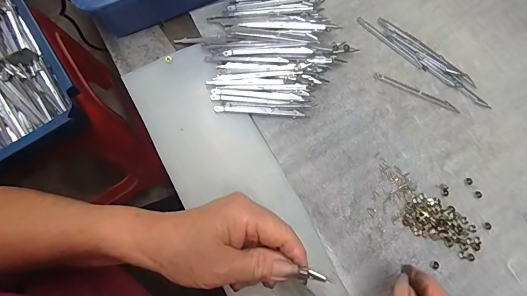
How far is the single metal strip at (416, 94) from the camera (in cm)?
37.3
